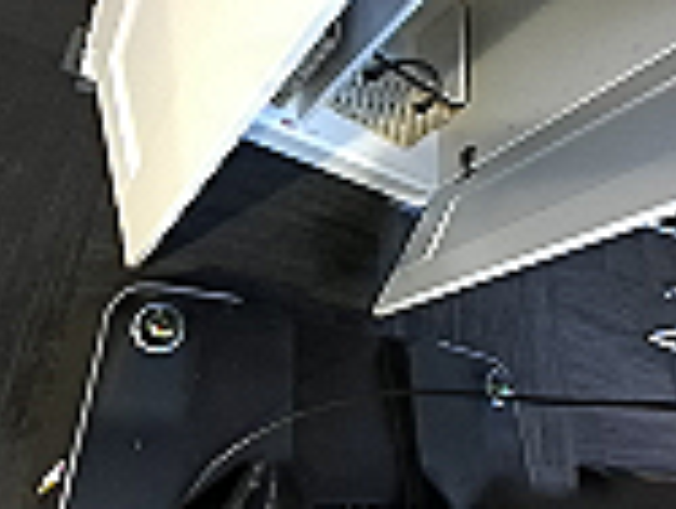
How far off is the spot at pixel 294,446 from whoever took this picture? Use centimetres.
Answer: ~57.9 centimetres
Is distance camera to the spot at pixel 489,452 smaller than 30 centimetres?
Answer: no
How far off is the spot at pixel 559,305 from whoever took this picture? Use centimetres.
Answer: ~142.0 centimetres
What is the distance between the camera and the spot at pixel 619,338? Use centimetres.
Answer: ~153.1 centimetres
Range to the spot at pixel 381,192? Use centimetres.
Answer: ~118.4 centimetres
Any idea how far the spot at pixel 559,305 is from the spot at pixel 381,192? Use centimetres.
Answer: ~66.6 centimetres
